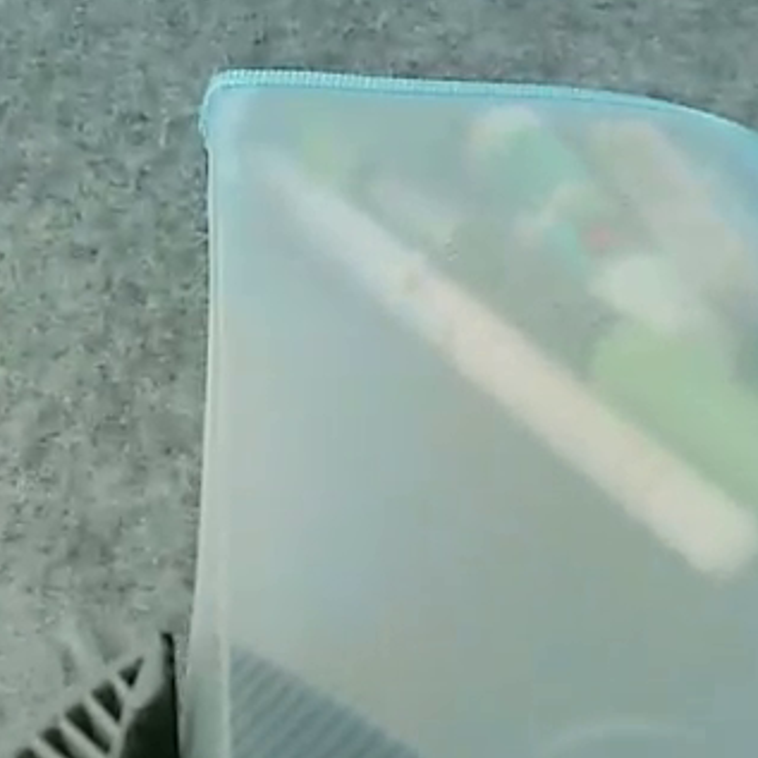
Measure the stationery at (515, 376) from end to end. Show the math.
Actual span ≈ 10.9 cm
Opposite edges: (282, 193), (748, 560)
Apparent span = sqrt((748 - 282)^2 + (560 - 193)^2) = 593 px
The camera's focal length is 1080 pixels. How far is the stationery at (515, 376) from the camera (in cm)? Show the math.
Distance from the camera = focal length * actual span / apparent span = 1080 * 10.9 / 593 = 19.9 cm
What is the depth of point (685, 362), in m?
0.188
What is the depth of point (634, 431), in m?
0.181
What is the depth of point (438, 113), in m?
0.225
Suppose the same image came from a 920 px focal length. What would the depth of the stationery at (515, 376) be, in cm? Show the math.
Distance from the camera = focal length * actual span / apparent span = 920 * 10.9 / 593 = 16.9 cm
